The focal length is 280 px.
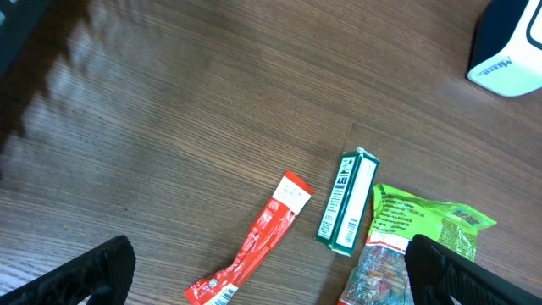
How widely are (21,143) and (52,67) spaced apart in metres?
0.068

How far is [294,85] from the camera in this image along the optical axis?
11.41 inches

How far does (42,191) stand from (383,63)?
14.20 inches

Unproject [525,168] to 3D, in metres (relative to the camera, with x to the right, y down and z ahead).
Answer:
(0.343, 0.020, 0.367)

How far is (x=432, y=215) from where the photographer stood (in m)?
0.275

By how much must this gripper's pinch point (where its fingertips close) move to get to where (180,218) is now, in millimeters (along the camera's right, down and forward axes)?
(-80, 24, 150)

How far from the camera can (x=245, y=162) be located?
0.267 m

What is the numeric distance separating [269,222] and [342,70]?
18.4cm

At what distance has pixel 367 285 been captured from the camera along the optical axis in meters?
0.268

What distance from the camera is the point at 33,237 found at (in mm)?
215

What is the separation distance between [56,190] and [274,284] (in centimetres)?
20.7

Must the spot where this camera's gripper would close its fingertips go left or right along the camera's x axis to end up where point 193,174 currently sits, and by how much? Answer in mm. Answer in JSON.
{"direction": "left", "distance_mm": 71}

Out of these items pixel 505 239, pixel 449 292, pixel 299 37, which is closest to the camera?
pixel 449 292

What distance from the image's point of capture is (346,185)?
26.0 cm

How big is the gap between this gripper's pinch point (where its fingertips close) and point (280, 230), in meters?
0.164

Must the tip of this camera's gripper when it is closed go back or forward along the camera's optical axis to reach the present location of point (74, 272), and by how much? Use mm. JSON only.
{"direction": "back", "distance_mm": 27}

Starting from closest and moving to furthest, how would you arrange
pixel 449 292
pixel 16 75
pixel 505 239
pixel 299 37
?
pixel 449 292
pixel 16 75
pixel 299 37
pixel 505 239

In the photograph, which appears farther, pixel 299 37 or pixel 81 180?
pixel 299 37

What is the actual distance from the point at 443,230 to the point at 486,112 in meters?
0.191

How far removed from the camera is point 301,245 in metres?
0.273

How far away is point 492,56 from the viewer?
0.318m

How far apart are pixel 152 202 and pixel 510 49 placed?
408 mm

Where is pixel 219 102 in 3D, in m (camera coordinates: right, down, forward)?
(-0.050, -0.049, 0.267)

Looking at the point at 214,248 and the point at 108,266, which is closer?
the point at 108,266

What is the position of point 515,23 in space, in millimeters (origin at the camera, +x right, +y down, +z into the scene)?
(270, -144, 302)

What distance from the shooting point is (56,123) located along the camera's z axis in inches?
8.98
